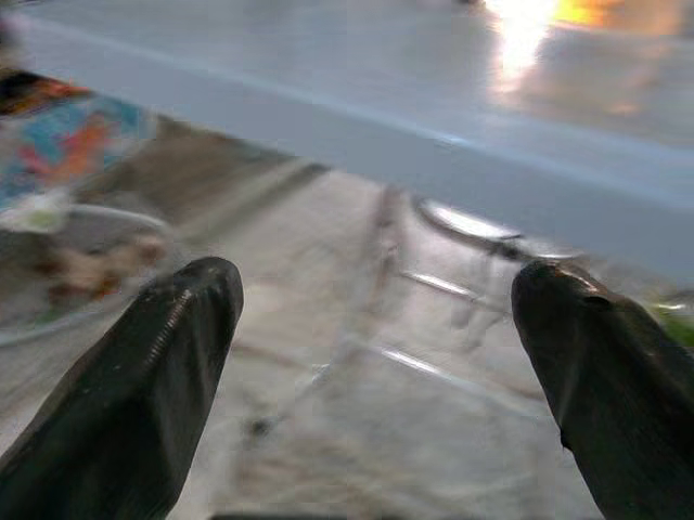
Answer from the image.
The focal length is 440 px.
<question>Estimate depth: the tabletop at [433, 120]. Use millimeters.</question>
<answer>238 mm</answer>
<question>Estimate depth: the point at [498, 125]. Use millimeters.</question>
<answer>231 mm</answer>
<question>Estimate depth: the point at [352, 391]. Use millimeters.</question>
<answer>910 mm</answer>
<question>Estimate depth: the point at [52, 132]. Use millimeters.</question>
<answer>1055 mm</answer>
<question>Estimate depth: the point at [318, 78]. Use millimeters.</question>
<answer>267 mm</answer>
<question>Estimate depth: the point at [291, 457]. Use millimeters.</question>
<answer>822 mm</answer>
